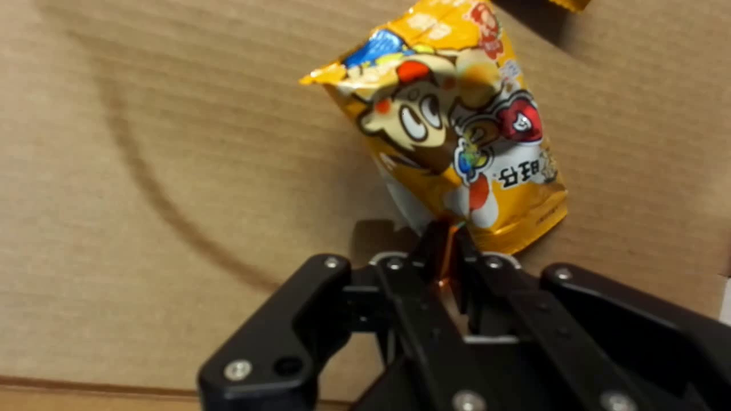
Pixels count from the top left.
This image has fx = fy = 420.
camera-nearest of the spot at (292, 302) and the spot at (577, 125) ... the spot at (292, 302)
camera-to-spot at (686, 33) distance ... 206 mm
direct distance the spot at (292, 302)–the spot at (285, 217) ... 65 mm
